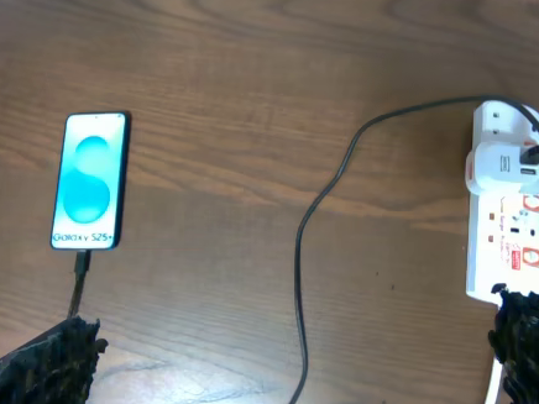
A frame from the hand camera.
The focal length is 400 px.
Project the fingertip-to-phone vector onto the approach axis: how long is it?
34.1 centimeters
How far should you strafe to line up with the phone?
left 21.1 centimeters
